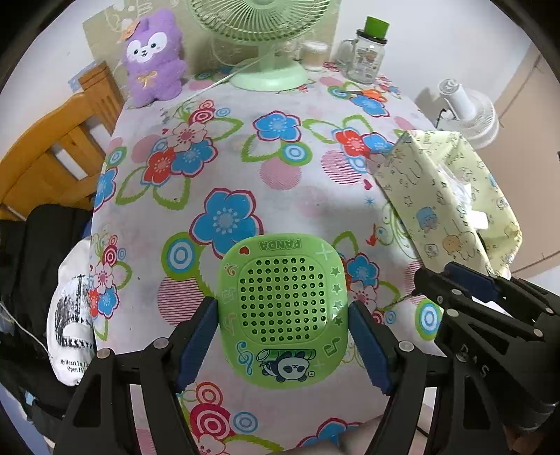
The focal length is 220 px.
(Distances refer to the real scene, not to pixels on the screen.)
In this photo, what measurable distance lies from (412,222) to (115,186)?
43.3 cm

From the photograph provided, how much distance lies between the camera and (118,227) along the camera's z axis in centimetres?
23.3

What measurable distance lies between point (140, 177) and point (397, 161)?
1.167ft

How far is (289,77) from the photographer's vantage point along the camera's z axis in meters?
0.34

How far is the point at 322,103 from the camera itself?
34.0cm

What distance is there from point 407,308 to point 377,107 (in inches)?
15.51

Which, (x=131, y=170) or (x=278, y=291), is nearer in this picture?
(x=278, y=291)

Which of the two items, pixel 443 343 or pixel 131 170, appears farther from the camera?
pixel 131 170

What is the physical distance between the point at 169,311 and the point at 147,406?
0.605 feet

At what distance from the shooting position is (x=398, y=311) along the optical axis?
22.0 cm

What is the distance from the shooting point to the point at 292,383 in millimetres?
104

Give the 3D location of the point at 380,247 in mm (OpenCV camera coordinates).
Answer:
(121, 4, 246)

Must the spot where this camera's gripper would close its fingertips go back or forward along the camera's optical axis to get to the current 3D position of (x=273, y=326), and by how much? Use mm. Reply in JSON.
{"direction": "back", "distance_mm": 20}

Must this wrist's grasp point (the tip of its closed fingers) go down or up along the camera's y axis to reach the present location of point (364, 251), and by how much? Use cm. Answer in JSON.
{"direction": "up", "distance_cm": 2.6}

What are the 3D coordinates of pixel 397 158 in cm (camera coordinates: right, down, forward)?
(13.9, -10.5, 21.9)

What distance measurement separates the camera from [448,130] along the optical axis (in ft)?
1.80

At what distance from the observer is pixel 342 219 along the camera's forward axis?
10.05 inches

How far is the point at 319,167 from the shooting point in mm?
280

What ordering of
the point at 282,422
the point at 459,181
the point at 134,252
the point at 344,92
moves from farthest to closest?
the point at 344,92 → the point at 459,181 → the point at 134,252 → the point at 282,422

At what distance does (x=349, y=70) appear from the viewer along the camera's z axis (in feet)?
1.22

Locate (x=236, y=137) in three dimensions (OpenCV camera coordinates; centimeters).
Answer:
(-7.0, -16.2, 29.3)

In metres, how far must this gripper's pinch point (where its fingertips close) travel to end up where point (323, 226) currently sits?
0.14

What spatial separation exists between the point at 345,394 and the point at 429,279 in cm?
15.7

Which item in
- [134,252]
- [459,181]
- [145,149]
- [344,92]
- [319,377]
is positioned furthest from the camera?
[344,92]

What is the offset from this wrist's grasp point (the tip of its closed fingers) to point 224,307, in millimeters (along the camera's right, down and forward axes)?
(-32, 0, -18)

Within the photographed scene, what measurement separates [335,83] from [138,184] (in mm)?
450

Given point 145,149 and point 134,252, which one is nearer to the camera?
point 134,252
